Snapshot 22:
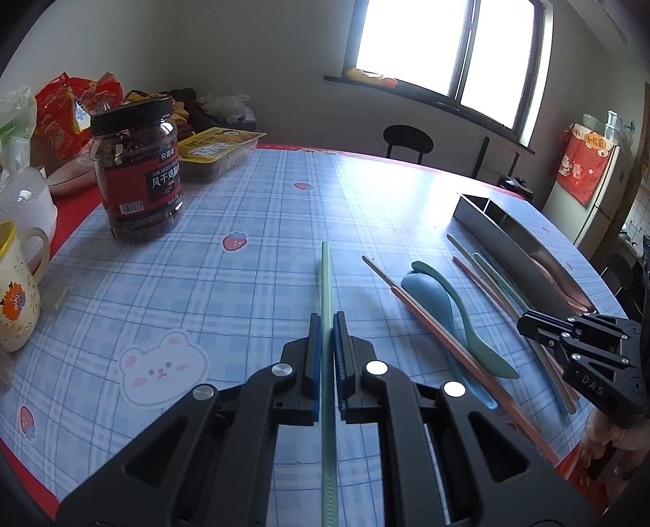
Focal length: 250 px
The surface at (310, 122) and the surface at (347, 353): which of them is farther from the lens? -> The surface at (310, 122).
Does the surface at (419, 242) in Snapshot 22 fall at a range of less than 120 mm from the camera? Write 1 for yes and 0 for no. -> 0
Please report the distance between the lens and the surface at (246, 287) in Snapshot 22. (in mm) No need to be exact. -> 193 mm.
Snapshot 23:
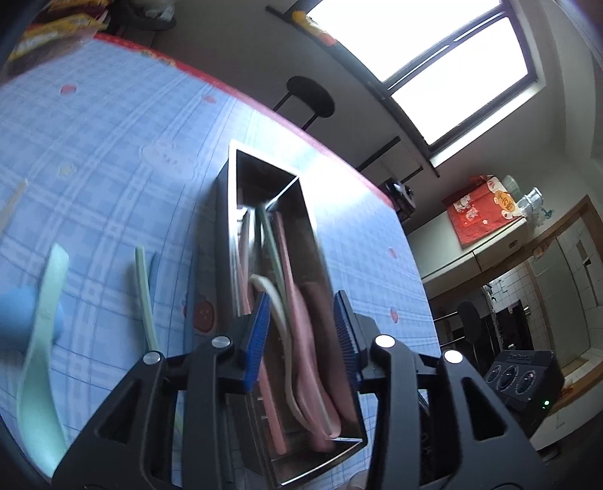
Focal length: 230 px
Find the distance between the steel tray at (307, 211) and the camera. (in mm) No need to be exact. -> 236 mm.
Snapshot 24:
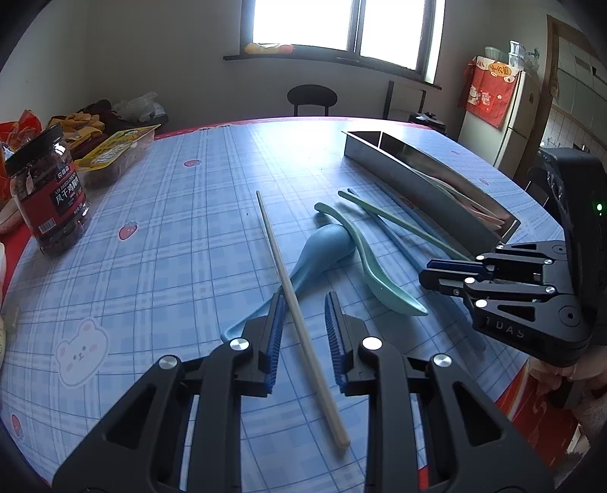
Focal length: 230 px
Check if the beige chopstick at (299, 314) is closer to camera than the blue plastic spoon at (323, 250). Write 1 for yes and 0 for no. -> 1
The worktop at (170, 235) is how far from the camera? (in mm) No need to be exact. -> 200 mm.
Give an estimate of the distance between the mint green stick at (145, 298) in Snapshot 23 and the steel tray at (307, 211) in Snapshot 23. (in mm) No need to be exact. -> 170 mm.
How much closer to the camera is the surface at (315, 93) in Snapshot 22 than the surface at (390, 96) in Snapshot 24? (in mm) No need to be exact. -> 267 mm.
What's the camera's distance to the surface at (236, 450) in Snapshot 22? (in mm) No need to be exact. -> 44 mm.
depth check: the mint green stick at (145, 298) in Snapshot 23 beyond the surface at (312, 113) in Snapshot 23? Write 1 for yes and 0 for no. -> 0
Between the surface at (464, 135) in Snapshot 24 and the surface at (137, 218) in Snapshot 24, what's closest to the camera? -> The surface at (137, 218) in Snapshot 24.
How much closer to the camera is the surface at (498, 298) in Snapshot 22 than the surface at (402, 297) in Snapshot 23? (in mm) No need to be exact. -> 171 mm.
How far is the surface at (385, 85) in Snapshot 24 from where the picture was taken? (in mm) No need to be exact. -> 1221 mm.
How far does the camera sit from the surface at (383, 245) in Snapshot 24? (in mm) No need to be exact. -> 211 mm.
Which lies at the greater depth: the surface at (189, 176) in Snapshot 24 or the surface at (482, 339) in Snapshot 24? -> The surface at (189, 176) in Snapshot 24.
